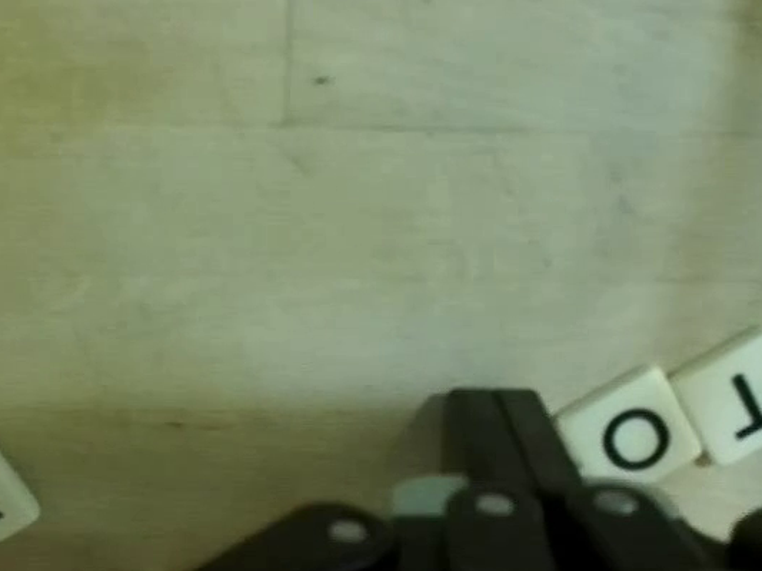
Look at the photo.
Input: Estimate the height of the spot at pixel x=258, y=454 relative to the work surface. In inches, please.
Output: 0.0
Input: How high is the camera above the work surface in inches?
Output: 6.2
